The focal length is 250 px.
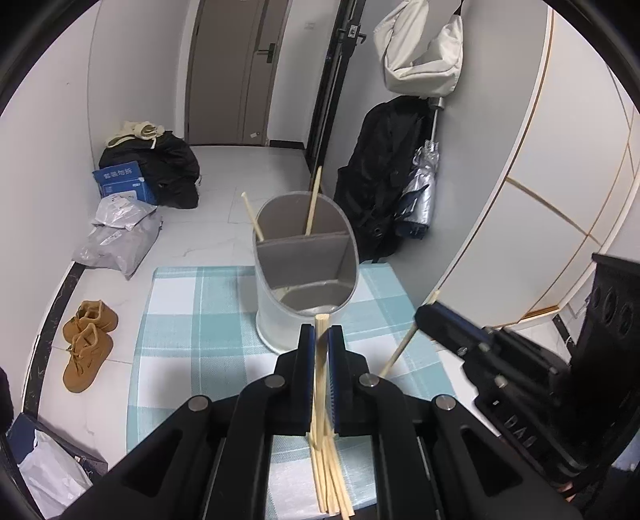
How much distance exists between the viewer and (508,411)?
0.07 metres

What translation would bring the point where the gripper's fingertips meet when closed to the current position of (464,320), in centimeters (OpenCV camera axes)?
(9.2, -0.4, 0.5)

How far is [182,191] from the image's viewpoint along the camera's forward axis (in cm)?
111.1

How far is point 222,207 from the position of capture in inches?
50.72

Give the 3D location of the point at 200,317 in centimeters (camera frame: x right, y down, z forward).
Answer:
(-17.2, 6.4, 32.2)

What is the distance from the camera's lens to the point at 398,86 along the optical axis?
0.37 metres

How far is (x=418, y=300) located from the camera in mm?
575

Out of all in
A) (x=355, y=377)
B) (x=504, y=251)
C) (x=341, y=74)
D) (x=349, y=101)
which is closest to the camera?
(x=355, y=377)

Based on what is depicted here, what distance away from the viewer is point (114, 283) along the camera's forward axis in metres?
0.76

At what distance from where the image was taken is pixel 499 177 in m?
0.32

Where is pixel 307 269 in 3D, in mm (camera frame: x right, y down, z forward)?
(-14, -4, 283)

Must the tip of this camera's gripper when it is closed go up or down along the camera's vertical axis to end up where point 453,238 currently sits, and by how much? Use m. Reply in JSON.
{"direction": "up", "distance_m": 0.105}

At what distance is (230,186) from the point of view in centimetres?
148.7

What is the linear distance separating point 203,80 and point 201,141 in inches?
25.92

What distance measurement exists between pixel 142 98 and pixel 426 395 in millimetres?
2035

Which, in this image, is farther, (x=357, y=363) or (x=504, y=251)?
(x=504, y=251)

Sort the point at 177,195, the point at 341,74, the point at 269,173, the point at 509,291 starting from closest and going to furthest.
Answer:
the point at 509,291, the point at 341,74, the point at 177,195, the point at 269,173

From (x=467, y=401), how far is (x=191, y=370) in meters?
0.42

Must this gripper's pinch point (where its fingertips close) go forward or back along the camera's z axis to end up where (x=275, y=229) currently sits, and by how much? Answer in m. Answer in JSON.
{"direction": "forward", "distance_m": 0.130}

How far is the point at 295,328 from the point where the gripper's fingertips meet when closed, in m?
0.12

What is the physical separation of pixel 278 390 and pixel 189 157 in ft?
4.42

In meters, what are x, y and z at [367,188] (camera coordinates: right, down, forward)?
(0.106, -0.188, 0.521)

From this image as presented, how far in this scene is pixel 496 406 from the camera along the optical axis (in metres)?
0.08

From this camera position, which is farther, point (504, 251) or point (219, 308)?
point (504, 251)

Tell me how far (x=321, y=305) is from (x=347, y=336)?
118 mm

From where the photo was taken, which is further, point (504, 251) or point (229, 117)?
point (229, 117)

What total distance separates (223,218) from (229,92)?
153.6 cm
